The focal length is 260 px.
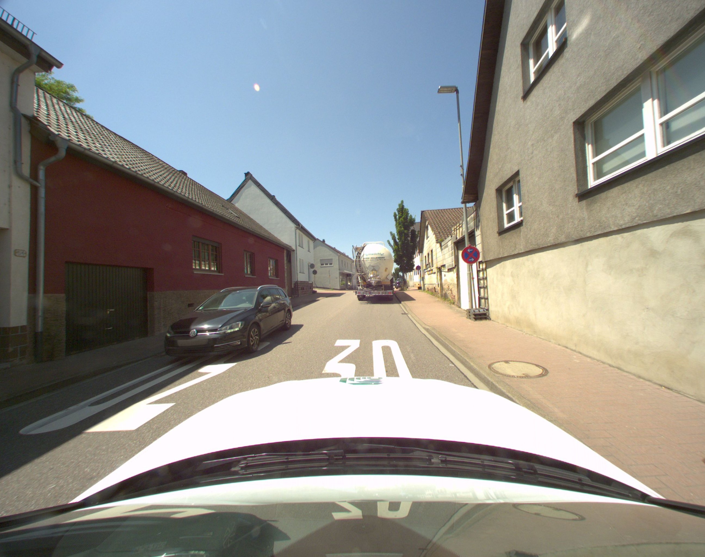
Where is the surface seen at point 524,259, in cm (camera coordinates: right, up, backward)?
(378, 39, -596)

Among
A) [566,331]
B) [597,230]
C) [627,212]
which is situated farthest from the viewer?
[566,331]

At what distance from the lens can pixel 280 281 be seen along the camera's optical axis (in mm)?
21243

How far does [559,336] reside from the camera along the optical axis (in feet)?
16.0

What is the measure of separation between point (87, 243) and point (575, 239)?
10384 mm

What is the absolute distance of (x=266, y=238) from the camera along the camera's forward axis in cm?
1702

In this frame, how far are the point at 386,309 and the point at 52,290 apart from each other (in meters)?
10.9

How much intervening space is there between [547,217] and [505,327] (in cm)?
301

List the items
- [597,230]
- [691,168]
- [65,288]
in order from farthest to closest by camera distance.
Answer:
[65,288] > [597,230] > [691,168]

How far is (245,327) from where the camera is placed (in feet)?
19.4

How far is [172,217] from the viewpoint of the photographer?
9.46 m

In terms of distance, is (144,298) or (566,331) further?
(144,298)

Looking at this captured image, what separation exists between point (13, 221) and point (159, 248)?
12.0 feet

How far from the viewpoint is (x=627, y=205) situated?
334 cm

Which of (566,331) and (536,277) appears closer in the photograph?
(566,331)

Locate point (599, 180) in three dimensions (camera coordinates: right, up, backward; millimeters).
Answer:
(3668, 1440, -4003)

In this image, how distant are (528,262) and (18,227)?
1044cm

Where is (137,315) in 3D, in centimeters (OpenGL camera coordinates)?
(-671, -115, -804)

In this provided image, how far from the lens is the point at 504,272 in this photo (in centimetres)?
701

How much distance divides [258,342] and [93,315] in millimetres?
4543

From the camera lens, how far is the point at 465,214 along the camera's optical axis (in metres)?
10.3

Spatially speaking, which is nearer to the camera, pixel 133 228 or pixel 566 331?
pixel 566 331

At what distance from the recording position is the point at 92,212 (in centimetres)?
661
